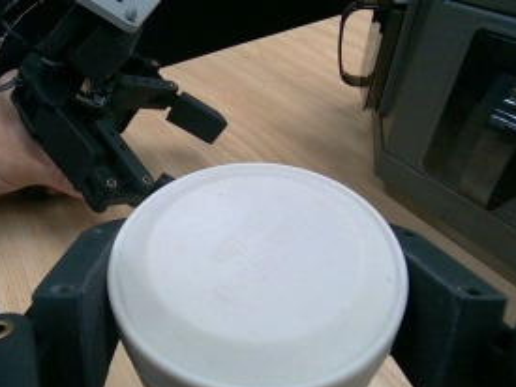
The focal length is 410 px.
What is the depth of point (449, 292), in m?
0.073
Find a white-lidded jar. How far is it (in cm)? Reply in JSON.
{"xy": [258, 267], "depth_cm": 8.0}
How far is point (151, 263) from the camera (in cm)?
8.1
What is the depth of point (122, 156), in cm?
20.4
